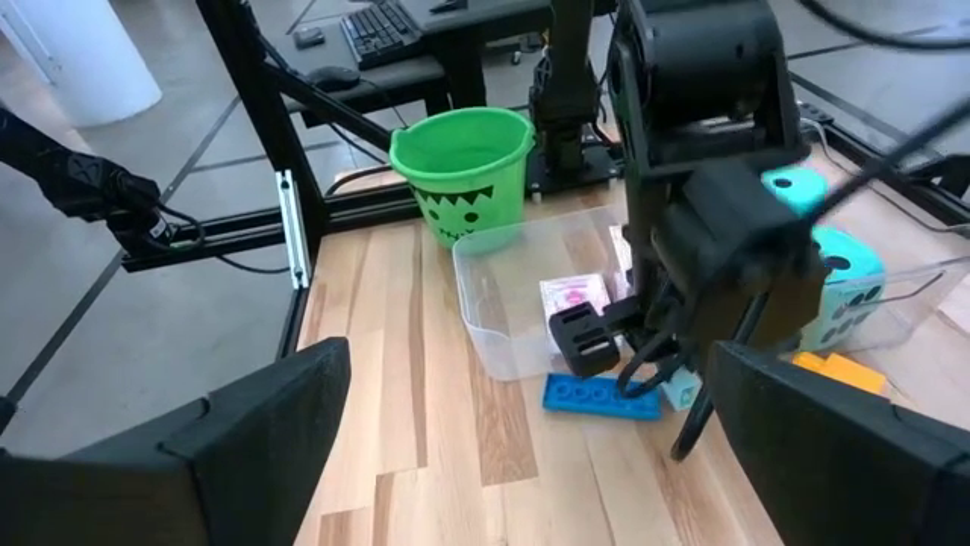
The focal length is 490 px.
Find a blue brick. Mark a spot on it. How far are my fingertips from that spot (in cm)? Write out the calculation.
Where the fingertips would meet: pixel (531, 358), depth ~ 10.9 cm
Blue brick: pixel (573, 395), depth ~ 43.1 cm
Forward = object depth - fingertip depth = 43.1 - 10.9 = 32.2 cm
Right of the fingertips ~ 6.8 cm
Down from the fingertips ~ 8.7 cm
Straight-line distance = sqrt(forward**2 + right**2 + down**2) = sqrt(32.2**2 + 6.8**2 + 8.7**2) = 34.0 cm
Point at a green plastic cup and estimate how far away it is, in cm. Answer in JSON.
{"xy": [459, 152], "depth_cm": 64.6}
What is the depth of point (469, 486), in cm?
39.5
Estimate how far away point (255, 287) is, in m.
2.071
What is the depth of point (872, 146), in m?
0.642
